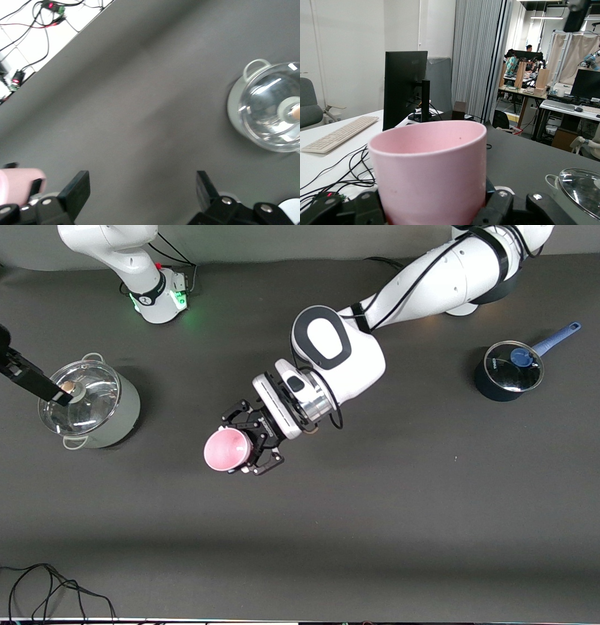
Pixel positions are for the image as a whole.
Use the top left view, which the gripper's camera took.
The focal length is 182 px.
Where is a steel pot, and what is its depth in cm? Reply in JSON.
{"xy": [236, 117], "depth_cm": 53.1}
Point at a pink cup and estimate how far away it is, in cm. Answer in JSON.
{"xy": [18, 185], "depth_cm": 27.6}
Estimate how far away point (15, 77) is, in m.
0.718
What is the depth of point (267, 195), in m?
0.654
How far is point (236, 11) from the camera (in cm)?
57.8
